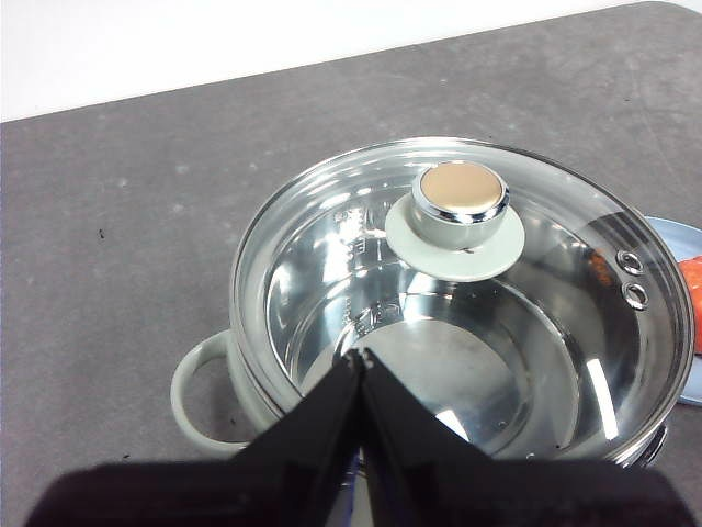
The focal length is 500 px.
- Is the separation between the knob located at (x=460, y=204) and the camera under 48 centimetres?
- yep
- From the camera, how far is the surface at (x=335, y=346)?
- 33.1 centimetres
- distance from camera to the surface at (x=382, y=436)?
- 8.8 centimetres
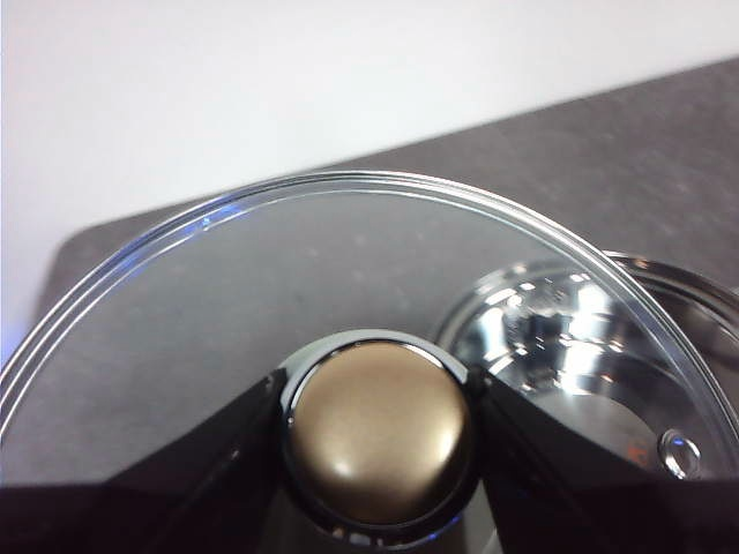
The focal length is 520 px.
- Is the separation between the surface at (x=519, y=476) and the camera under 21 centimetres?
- yep
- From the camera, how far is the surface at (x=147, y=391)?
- 57.1 centimetres
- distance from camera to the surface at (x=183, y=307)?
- 65.1 centimetres
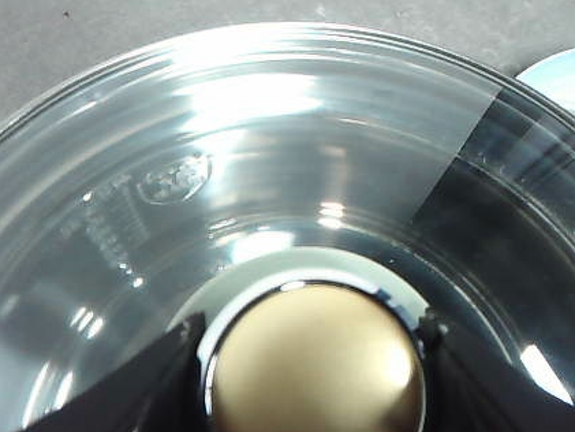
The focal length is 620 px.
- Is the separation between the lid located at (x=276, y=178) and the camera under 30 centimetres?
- yep
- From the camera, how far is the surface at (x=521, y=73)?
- 36.1 centimetres
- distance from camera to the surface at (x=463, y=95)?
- 18.1 centimetres
